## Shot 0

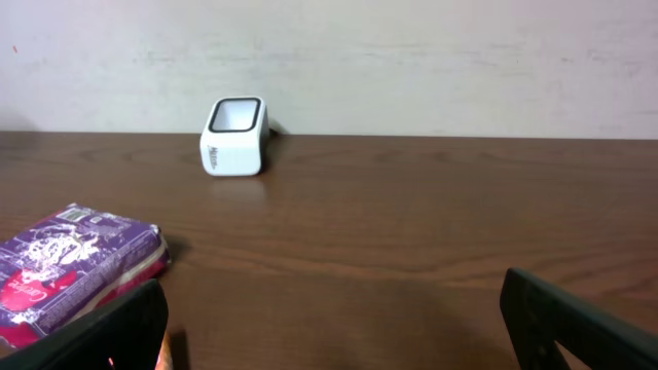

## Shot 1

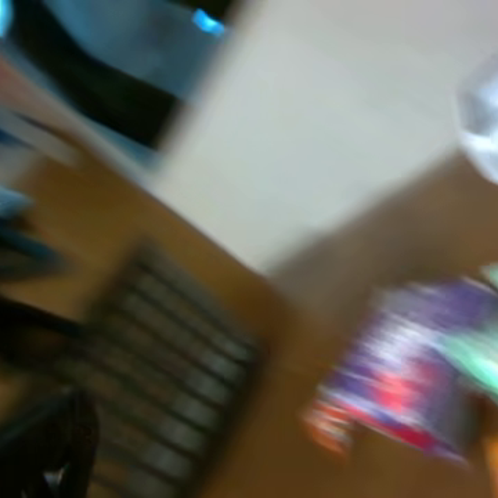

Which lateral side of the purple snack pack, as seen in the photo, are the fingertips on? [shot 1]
Left.
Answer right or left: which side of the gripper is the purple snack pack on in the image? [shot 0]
Left.
